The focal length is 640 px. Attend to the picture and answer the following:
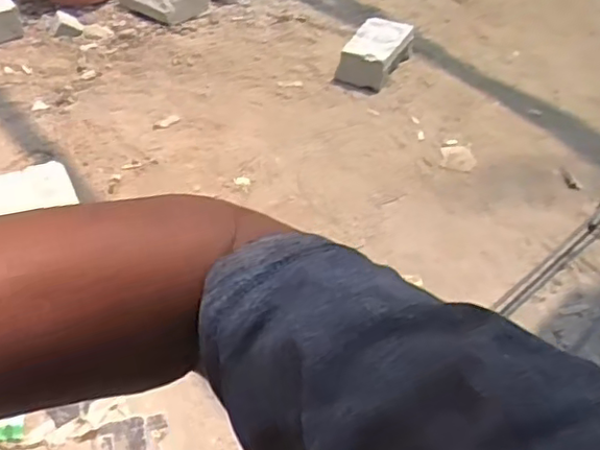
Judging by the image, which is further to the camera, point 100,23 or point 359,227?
point 100,23

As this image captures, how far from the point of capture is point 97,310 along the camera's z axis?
0.216m

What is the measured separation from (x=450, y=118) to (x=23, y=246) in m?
1.204

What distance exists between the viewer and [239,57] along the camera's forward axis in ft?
4.648

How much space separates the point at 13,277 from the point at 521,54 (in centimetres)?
153.3

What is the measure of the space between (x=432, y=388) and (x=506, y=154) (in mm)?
1177

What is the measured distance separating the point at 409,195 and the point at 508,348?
0.942 m

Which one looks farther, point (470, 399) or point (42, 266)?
point (42, 266)

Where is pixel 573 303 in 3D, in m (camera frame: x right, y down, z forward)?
(0.403, 0.115, 0.993)

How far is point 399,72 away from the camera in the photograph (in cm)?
141.3

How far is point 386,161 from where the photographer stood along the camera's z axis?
1191 mm

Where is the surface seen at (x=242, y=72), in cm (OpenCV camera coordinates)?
(-12.5, -33.3, 138.1)

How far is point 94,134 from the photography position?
1.170 m

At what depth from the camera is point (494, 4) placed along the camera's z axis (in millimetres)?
1596

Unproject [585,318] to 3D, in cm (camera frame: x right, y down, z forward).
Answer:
(41.2, 13.5, 97.2)

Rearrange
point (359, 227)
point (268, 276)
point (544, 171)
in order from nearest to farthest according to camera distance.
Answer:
point (268, 276), point (359, 227), point (544, 171)

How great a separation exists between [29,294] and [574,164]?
121.3cm

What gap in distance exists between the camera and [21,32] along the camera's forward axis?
54.56 inches

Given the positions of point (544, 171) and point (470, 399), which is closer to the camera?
point (470, 399)

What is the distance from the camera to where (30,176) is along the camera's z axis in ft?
3.199

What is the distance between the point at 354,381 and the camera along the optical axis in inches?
7.79

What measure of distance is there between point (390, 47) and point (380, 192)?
39.2cm

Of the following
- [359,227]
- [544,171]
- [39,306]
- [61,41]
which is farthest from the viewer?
[61,41]
